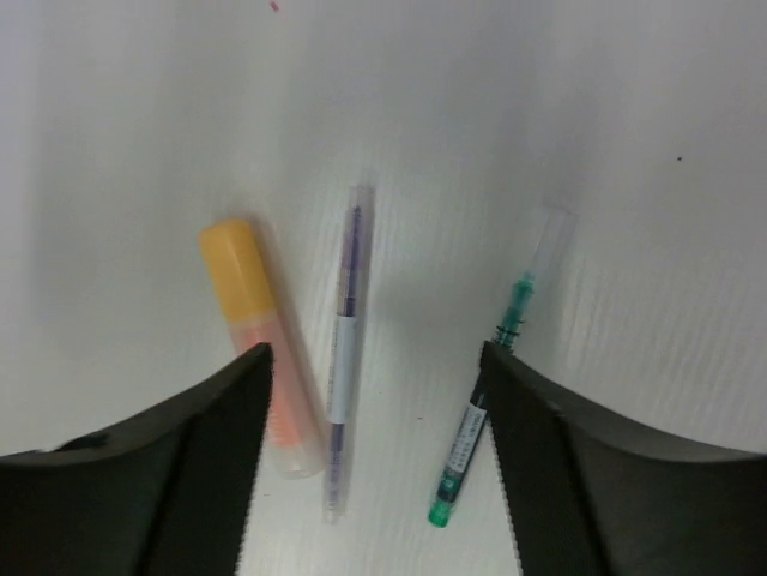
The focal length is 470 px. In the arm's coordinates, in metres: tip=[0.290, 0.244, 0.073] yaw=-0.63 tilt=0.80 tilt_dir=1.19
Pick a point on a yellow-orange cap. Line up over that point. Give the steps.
Yellow-orange cap: at (228, 243)
Spot straight below the gripper: (407, 326)
Gap right in the image: about -0.073 m
Gap up in the image: about 0.036 m
Image right, in the arm's axes = (cos(yaw), sin(yaw)) = (cos(-0.63), sin(-0.63)) = (0.808, -0.589)
Image up, in the arm's axes = (-sin(yaw), cos(yaw)) = (0.589, 0.808)
Move = gap right * image right + gap up * image up = -0.073 * (0.808, -0.589) + 0.036 * (0.589, 0.808) = (-0.038, 0.072) m
New position = tip + move = (0.290, 0.244) + (-0.038, 0.072) = (0.252, 0.316) m
Length of the move = sqrt((-0.038)^2 + 0.072^2) = 0.081 m
Already lined up (within 0.02 m)? 0.081 >= 0.02, so no
